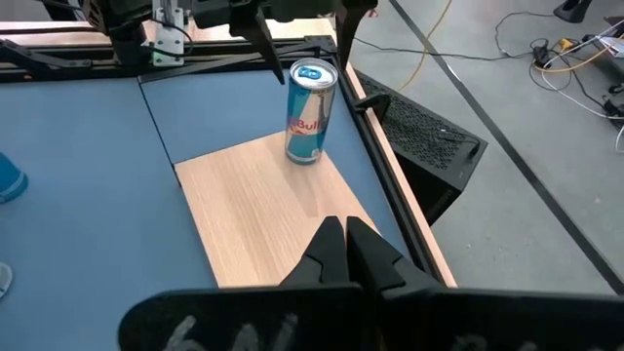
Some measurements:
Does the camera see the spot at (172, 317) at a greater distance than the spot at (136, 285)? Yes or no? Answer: no
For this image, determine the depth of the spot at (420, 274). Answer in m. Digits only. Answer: 0.068
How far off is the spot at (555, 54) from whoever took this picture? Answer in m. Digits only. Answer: 2.397
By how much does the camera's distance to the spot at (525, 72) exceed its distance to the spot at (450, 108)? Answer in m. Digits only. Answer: 0.349
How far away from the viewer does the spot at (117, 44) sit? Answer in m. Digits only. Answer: 0.521
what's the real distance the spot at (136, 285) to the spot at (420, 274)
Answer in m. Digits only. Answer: 0.387
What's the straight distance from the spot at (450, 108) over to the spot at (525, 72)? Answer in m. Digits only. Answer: 0.840
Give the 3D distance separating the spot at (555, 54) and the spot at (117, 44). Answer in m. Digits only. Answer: 2.946
